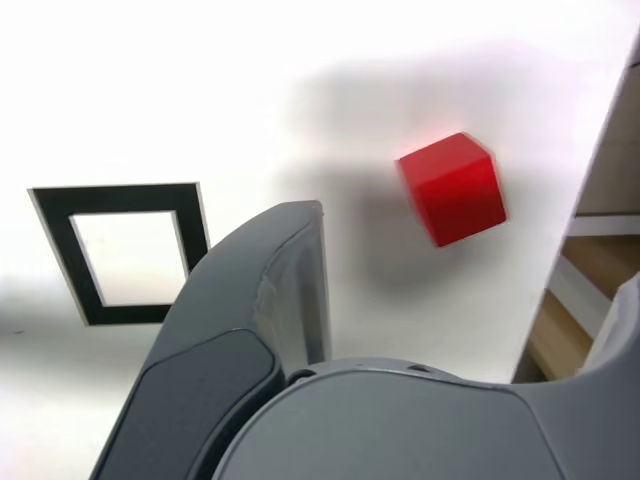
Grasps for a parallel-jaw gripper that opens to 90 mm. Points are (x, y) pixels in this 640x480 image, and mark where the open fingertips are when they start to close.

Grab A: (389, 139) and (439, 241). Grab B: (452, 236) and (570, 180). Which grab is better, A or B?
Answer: A

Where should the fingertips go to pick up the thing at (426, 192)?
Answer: [[391, 203], [498, 158]]

